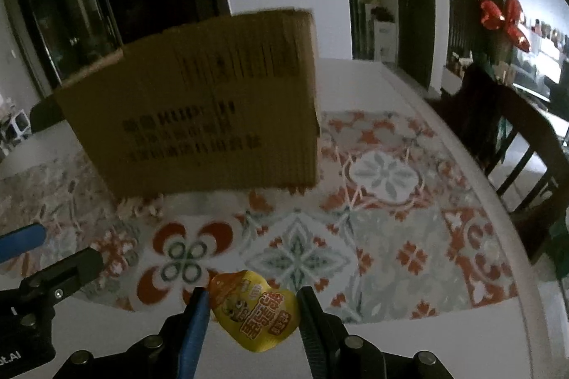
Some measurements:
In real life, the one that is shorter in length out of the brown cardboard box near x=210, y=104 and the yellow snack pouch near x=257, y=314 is the yellow snack pouch.
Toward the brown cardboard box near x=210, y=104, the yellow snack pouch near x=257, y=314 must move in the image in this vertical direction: up.
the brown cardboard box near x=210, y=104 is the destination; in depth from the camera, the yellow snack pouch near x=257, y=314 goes farther
